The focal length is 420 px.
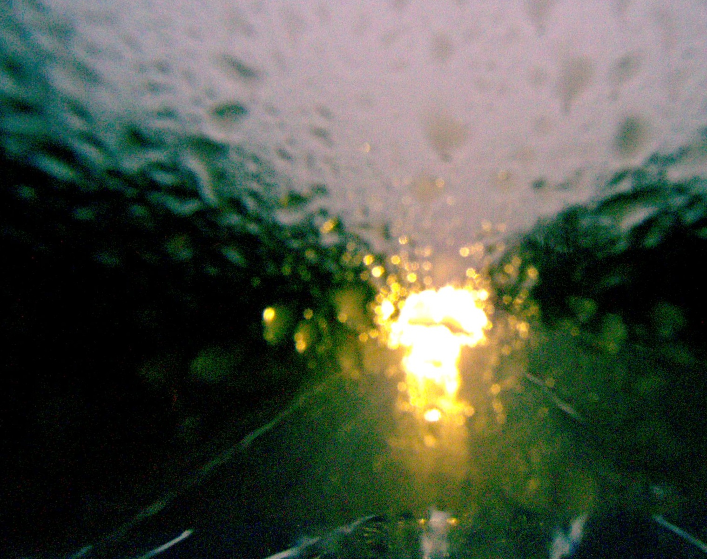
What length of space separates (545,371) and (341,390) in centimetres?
437

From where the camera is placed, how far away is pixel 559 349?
1158 cm

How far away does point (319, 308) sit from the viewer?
26.8 m

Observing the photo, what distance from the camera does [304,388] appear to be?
8.56 m

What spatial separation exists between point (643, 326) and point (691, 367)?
10221 mm

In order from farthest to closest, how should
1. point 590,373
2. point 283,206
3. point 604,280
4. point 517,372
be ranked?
1. point 283,206
2. point 604,280
3. point 517,372
4. point 590,373

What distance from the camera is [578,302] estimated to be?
97.6 feet

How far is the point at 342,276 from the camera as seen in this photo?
3220 centimetres

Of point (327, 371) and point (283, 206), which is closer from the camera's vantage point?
point (327, 371)

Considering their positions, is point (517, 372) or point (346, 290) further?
point (346, 290)

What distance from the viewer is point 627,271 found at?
21.5m

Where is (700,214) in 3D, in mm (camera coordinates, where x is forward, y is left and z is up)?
(16402, -15381, 2975)

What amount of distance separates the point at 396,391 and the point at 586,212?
38192 millimetres

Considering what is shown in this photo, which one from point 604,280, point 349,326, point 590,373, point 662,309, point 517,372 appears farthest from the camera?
point 349,326

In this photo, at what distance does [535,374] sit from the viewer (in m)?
8.23

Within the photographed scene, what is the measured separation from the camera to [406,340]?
275cm

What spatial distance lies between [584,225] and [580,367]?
117ft

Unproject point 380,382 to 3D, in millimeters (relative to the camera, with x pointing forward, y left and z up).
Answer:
(8490, -578, -2091)

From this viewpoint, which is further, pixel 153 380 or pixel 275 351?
pixel 275 351

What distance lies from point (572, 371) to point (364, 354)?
21.6 feet

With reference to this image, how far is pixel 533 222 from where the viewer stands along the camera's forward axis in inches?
2247

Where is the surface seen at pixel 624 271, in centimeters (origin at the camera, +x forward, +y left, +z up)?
(2145, -1520, 51)

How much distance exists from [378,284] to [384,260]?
20981 millimetres
